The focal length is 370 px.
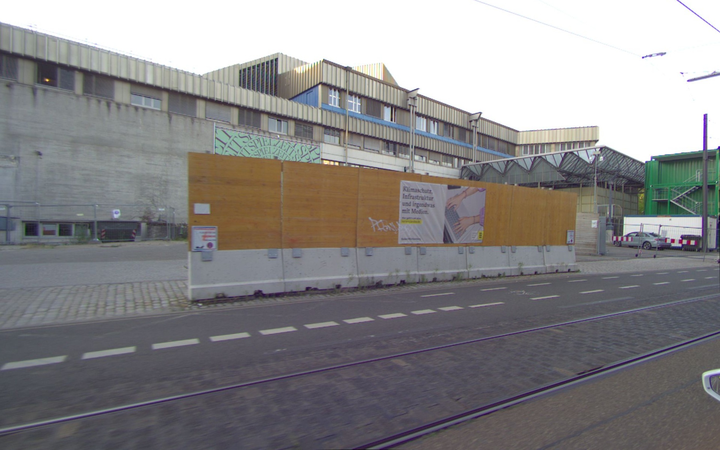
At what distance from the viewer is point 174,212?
26.1 m

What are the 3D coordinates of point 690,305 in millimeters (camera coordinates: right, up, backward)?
(6660, -1520, -7514)

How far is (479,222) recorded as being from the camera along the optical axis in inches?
474

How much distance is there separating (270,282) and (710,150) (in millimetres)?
43595

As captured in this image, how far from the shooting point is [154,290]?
326 inches

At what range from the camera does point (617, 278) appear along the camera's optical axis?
11768 millimetres

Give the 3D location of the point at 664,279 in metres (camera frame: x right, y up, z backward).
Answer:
(9.52, -1.57, -11.66)

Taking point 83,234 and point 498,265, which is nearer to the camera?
point 498,265

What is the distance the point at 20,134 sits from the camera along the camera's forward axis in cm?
2086

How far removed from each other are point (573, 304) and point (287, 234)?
6.36 metres

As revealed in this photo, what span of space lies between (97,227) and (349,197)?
16.9 metres

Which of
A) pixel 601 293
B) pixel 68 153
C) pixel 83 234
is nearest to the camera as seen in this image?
pixel 601 293

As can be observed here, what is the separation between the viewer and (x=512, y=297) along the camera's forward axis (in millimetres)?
8172

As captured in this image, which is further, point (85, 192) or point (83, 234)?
point (85, 192)

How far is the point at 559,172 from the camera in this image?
37495 mm

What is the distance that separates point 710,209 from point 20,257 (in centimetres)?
4659

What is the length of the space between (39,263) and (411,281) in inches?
444

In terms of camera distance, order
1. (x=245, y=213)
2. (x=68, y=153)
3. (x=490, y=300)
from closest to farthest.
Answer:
1. (x=490, y=300)
2. (x=245, y=213)
3. (x=68, y=153)

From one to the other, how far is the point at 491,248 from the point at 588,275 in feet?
10.9

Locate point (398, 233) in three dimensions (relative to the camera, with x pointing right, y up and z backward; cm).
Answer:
(100, -16, -1039)

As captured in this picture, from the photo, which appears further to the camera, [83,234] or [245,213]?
[83,234]

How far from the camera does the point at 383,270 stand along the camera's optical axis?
10.0 meters

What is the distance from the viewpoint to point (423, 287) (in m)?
9.73
